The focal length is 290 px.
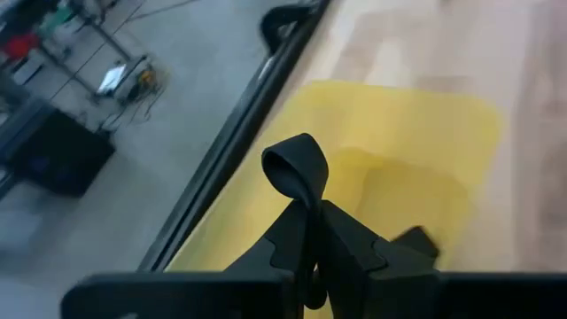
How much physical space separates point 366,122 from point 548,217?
0.11 metres

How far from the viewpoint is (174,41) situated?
307.0 centimetres

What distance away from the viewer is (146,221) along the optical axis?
5.437 ft

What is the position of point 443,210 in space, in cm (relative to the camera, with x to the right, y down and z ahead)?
(10.1, 3.1, 18.3)

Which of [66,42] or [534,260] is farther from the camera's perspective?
[66,42]

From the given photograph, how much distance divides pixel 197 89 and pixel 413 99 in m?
2.30

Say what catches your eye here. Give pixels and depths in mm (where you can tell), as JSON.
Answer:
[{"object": "black rubber band", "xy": [297, 168]}, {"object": "bin", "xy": [400, 168], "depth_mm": 209}]

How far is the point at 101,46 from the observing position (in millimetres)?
3559

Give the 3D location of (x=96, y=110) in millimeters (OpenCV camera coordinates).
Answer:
(-1863, -511, 2791)

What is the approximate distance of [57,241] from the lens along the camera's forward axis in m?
1.93

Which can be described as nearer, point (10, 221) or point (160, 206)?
point (160, 206)

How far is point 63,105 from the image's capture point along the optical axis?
3.03m

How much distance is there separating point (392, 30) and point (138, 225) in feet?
5.75

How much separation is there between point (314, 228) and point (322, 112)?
13.5cm

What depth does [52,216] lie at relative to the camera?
83.92 inches

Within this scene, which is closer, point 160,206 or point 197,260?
point 197,260

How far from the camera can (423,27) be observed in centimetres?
28.4

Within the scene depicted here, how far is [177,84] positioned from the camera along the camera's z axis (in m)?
2.46
